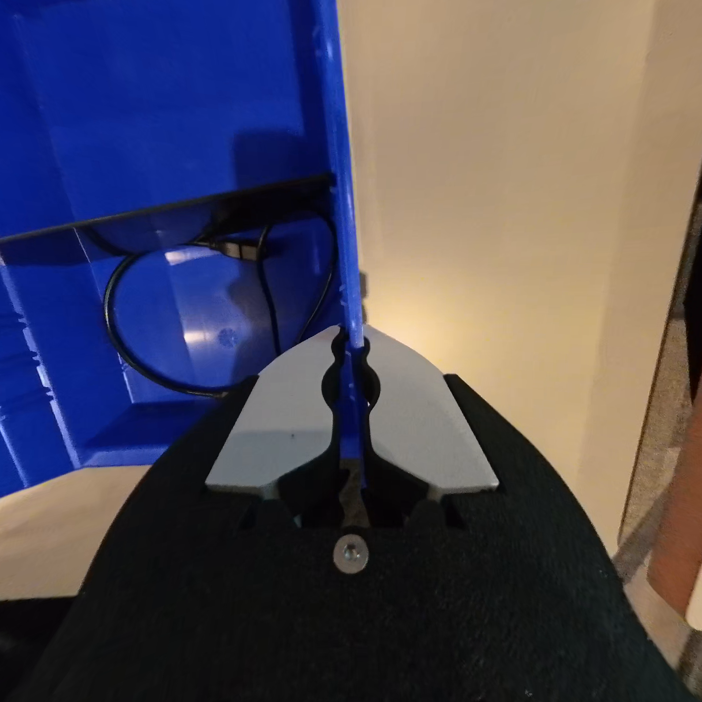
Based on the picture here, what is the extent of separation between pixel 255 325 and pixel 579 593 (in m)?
0.204

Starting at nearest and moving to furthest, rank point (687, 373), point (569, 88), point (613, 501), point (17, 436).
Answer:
1. point (17, 436)
2. point (569, 88)
3. point (687, 373)
4. point (613, 501)

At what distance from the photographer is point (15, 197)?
167 mm

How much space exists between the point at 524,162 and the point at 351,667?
0.267m

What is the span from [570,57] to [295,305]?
0.781 ft

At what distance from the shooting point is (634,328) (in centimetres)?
23.5

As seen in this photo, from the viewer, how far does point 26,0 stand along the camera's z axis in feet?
0.536

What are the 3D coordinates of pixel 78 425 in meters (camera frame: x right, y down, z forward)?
(-0.179, 0.049, 0.193)

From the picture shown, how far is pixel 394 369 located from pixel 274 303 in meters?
0.134

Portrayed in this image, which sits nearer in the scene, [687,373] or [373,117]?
[373,117]

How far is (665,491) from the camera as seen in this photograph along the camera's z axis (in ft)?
0.900

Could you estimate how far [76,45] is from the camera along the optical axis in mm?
170

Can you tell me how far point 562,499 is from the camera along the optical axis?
6.0 centimetres

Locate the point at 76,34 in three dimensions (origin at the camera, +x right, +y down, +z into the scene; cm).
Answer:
(-15.7, -18.2, 16.9)

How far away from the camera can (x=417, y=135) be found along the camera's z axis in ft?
0.651

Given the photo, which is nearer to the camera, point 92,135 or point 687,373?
point 92,135

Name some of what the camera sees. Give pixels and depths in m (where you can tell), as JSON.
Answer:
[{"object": "black cable", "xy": [109, 304]}, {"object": "black divider strip", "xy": [163, 208], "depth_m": 0.140}]

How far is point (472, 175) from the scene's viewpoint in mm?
205
